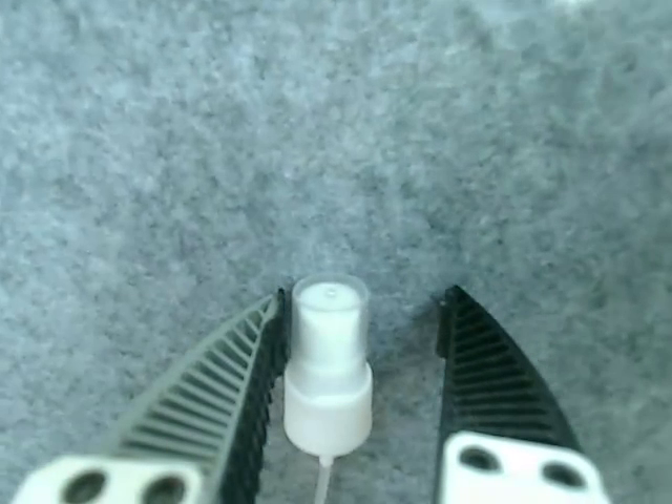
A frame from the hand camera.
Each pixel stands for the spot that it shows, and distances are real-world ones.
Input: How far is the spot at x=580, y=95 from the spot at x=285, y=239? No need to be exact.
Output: 8 centimetres.
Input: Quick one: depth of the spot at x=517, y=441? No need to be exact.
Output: 8 centimetres.
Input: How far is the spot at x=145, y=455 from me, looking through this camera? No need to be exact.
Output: 8 centimetres.
